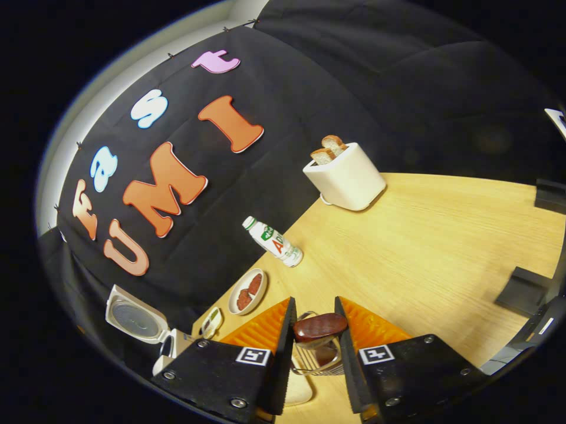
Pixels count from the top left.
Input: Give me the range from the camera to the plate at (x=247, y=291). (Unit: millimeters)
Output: around 586mm
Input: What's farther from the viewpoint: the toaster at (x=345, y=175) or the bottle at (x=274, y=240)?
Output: the bottle
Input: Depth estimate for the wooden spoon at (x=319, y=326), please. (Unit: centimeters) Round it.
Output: around 9cm
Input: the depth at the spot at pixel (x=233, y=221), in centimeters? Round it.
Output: around 83cm
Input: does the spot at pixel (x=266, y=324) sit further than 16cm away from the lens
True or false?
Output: false
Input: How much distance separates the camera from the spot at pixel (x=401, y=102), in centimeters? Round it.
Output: around 57cm
